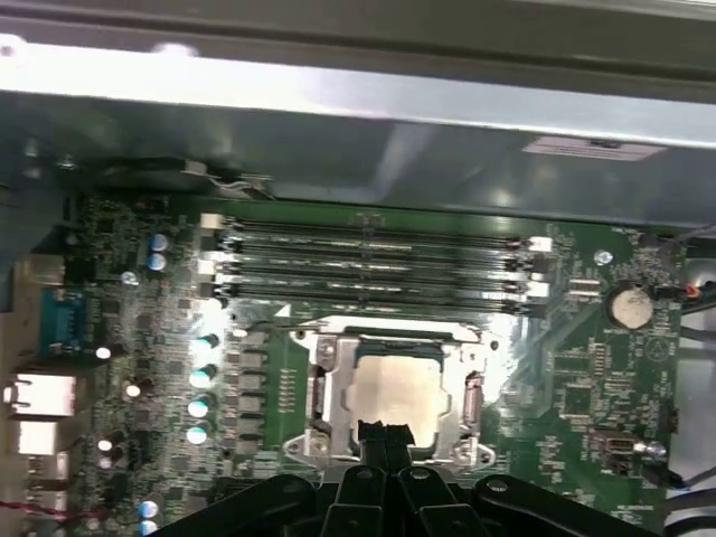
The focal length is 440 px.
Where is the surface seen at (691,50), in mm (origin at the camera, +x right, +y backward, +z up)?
(50, -66, 33)

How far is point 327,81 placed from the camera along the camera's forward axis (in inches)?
2.53

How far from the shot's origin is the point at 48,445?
0.183 metres

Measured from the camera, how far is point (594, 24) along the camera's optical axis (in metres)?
0.064

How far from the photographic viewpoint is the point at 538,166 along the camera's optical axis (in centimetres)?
12.8

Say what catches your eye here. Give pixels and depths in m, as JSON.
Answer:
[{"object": "green motherboard", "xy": [583, 368], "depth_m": 0.222}, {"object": "small flat square silvery-grey cpu", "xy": [394, 389], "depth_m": 0.210}, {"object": "square metal-framed socket", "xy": [319, 387], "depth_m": 0.212}]

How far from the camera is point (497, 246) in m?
0.216

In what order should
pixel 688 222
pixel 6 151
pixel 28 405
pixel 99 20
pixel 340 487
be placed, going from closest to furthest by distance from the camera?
1. pixel 99 20
2. pixel 340 487
3. pixel 6 151
4. pixel 28 405
5. pixel 688 222

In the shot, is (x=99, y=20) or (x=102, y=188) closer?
(x=99, y=20)

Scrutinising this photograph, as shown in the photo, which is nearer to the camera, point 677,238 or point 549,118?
point 549,118

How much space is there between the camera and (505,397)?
220mm

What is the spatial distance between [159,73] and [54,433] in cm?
18.3

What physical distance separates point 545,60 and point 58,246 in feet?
0.689

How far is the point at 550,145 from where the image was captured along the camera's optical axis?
0.108m

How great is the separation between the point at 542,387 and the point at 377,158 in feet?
0.500

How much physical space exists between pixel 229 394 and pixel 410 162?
5.66 inches

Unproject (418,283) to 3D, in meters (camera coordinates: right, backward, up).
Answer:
(0.030, -0.216, -0.005)

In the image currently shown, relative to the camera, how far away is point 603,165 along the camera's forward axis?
120mm
